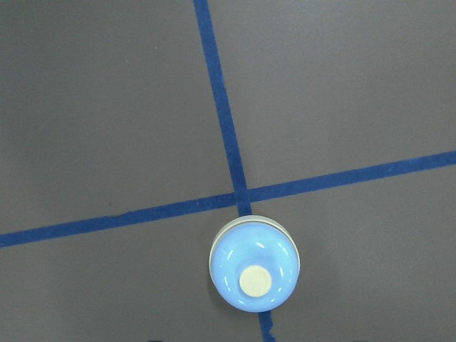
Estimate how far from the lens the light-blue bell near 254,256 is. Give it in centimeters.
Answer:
20.8 cm.
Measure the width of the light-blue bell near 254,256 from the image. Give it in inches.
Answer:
2.4 in.
